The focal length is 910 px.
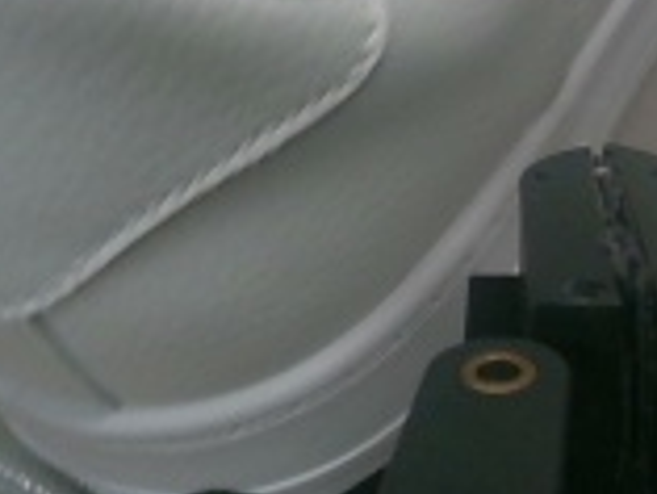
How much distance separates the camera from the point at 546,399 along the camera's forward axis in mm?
67

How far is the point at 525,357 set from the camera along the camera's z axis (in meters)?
0.072

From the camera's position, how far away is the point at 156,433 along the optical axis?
0.118 metres

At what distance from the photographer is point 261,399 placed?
105mm

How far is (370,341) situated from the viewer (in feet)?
0.342

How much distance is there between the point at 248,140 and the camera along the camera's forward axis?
8.6 centimetres
